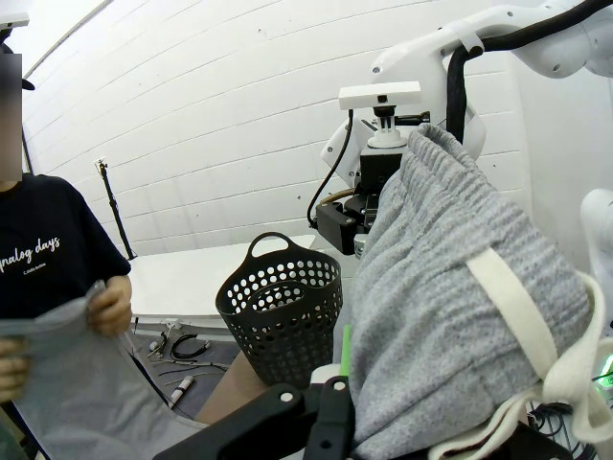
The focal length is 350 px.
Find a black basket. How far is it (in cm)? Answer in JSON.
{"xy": [294, 275], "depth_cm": 71.8}
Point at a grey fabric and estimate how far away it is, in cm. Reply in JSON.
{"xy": [88, 404], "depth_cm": 43.6}
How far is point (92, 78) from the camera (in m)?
1.816
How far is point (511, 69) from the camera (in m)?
1.265
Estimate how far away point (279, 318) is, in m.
0.535
